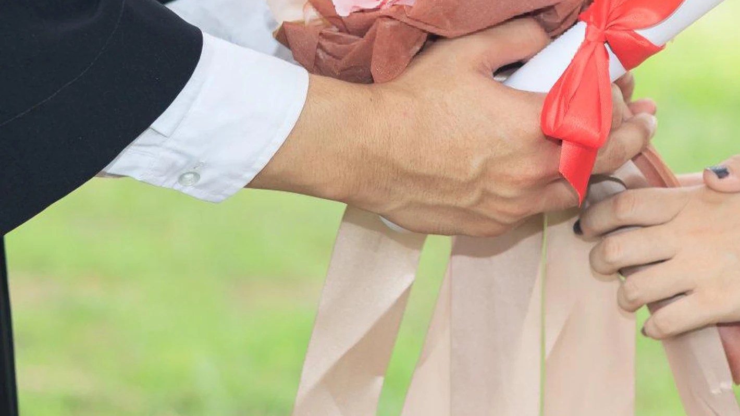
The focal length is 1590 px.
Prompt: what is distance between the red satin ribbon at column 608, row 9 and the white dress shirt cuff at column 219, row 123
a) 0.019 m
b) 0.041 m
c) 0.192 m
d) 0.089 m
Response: c

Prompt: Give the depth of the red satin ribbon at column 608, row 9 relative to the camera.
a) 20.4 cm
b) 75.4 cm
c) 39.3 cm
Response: b

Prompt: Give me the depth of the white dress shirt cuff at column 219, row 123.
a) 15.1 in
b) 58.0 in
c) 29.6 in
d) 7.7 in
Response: c

